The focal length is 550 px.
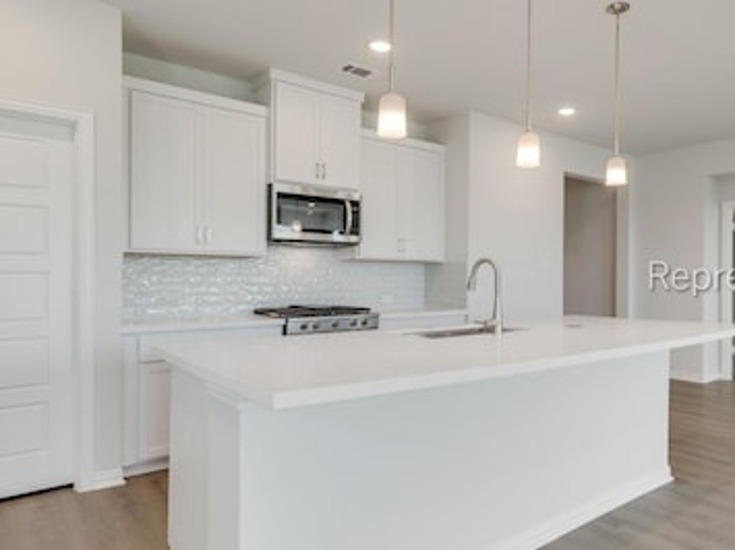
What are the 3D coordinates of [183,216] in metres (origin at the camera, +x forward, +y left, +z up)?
(3.88, 1.18, 0.39)

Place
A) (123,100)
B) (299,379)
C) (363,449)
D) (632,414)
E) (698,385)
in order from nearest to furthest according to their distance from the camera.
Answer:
(299,379) < (363,449) < (632,414) < (123,100) < (698,385)

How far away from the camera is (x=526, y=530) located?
2.35 metres

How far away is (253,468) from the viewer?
1.67 meters

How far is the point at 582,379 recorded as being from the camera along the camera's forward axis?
256 cm

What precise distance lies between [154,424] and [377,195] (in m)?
2.45

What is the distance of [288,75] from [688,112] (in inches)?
137

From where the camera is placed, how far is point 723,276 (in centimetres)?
572

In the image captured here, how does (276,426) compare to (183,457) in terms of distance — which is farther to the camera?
(183,457)

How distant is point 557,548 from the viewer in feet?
7.70

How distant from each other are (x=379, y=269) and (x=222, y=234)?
1.59 metres

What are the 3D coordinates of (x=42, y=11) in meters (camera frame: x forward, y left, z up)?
(3.15, 1.65, 1.37)

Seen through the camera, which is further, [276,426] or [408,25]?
[408,25]

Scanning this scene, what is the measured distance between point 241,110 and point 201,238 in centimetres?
96

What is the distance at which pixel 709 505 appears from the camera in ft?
8.75

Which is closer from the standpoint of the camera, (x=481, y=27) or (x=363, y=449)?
(x=363, y=449)

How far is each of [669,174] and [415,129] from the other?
3124 mm

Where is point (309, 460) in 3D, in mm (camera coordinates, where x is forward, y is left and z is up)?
(1774, 166, -582)

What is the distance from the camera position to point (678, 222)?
590 cm

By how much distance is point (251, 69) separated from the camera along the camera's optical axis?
13.8 feet

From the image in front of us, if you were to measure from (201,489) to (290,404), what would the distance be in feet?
2.80

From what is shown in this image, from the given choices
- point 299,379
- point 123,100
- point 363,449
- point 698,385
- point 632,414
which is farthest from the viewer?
point 698,385

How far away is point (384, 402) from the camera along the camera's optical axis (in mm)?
1928
